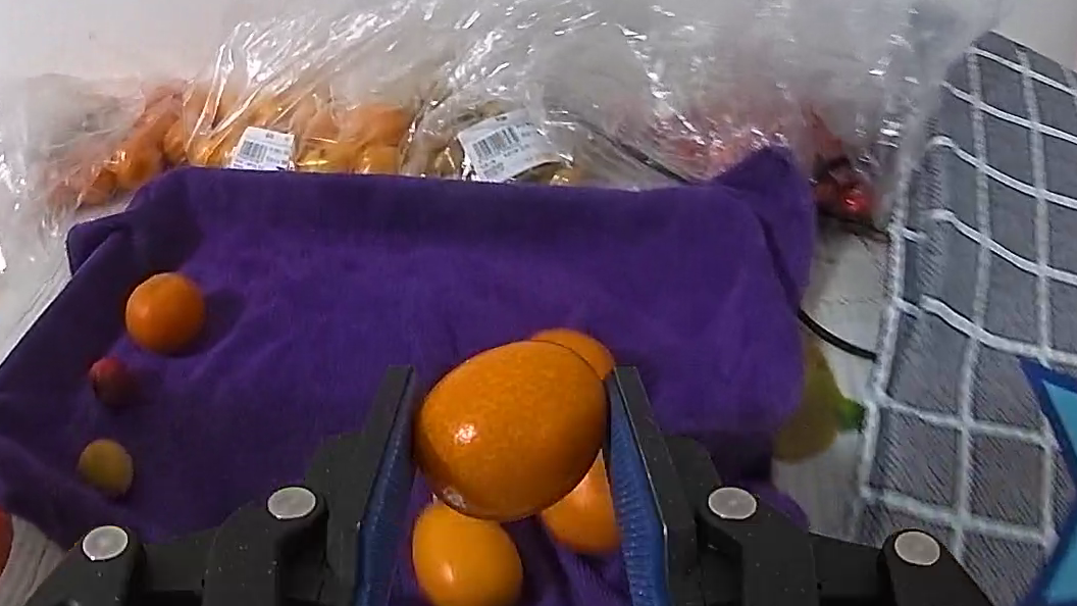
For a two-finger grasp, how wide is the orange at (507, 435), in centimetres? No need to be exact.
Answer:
roughly 3 centimetres
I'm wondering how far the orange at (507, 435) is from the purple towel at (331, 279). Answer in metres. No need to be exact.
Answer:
It's about 0.23 metres.
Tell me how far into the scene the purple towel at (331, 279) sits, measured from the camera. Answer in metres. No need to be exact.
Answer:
I'd estimate 0.31 metres.
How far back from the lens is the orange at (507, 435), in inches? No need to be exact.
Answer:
4 inches from the camera.
